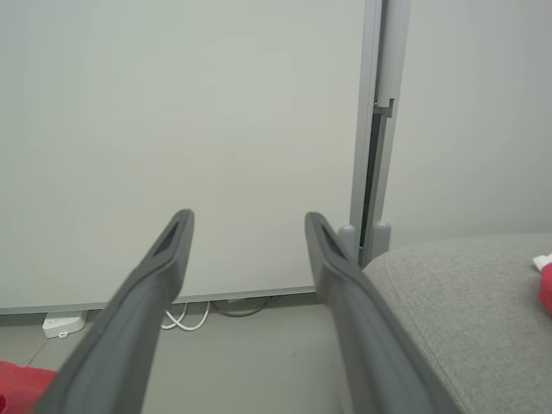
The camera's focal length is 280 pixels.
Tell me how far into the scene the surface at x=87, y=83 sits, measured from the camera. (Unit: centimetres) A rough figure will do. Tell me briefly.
The distance between the lens and the surface at x=87, y=83 is 46cm.

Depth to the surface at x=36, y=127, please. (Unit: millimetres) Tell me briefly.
The estimated depth of the surface at x=36, y=127 from the camera is 472mm.

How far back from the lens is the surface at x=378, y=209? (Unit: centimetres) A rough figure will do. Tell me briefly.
Looking through the camera, the surface at x=378, y=209 is about 64cm away.

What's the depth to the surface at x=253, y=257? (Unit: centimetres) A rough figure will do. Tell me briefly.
The depth of the surface at x=253, y=257 is 65cm.

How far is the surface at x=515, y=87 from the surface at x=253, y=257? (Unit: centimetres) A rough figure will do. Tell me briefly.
A string stretched from the surface at x=515, y=87 to the surface at x=253, y=257 would measure 62cm.

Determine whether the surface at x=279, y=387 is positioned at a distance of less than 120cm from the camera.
yes

